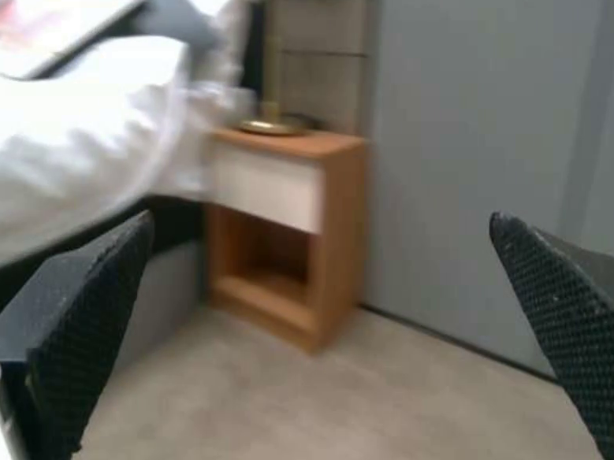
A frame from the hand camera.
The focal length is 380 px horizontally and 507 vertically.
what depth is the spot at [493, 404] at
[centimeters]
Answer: 102.1 centimeters
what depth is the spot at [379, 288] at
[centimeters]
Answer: 131.7 centimeters
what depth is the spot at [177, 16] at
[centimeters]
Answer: 102.4 centimeters
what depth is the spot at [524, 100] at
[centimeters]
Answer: 98.1 centimeters
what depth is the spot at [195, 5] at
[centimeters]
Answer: 112.0 centimeters
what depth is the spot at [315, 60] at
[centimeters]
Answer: 122.9 centimeters
